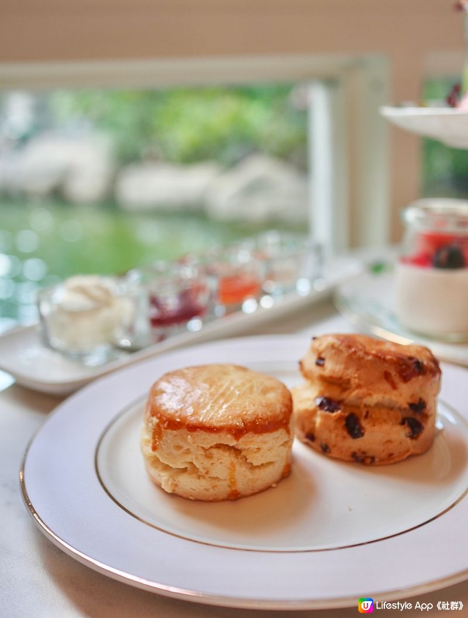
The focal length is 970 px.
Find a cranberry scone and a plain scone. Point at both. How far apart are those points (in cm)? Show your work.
Cranberry scone: pixel (367, 398), depth ≈ 41.4 cm
Plain scone: pixel (217, 432), depth ≈ 38.3 cm
Offset across the image ≈ 6.4 cm
Depth offset = 41.4 − 38.3 = 3.1 cm
Distance = √(offset across the image² + depth offset²) = √(6.4² + 3.1²) = 7.1 cm
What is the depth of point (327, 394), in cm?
42.3
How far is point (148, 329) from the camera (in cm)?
55.4
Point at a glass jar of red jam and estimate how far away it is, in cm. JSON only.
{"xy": [171, 297], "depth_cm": 55.9}
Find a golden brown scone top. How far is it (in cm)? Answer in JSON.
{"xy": [220, 400], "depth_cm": 40.0}
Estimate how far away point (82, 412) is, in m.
0.443
